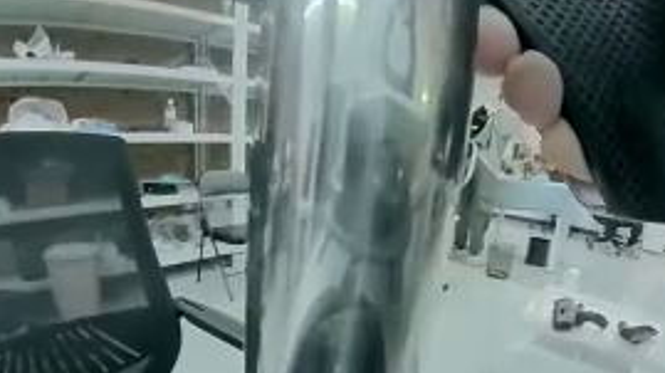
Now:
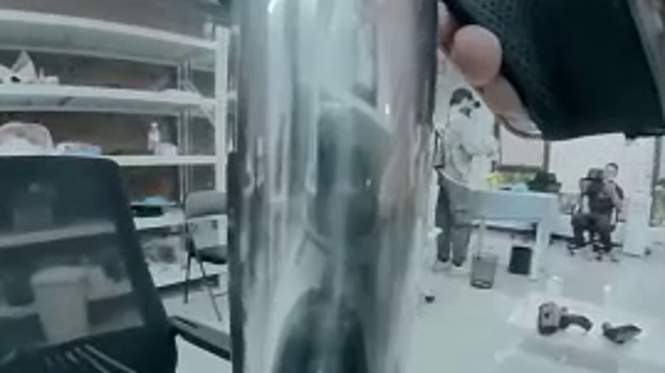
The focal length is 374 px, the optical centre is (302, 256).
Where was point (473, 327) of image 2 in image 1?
[486, 318]
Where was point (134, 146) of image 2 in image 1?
[150, 124]
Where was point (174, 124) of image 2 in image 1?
[191, 101]
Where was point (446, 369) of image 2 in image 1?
[457, 361]
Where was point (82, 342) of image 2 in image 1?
[87, 321]
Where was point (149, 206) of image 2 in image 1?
[164, 183]
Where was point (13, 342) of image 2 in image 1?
[25, 316]
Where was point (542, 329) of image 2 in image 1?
[557, 325]
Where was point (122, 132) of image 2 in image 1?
[138, 109]
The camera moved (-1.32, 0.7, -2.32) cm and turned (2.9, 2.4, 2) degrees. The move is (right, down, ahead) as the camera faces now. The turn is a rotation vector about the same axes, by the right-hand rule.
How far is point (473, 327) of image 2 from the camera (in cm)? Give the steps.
Match in image 1: (486, 318)
Lens distortion: too large to triangulate
Estimated depth ≈ 238.6 cm
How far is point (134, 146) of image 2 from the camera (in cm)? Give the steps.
Match in image 1: (150, 124)
Lens distortion: too large to triangulate
Estimated depth ≈ 289.2 cm
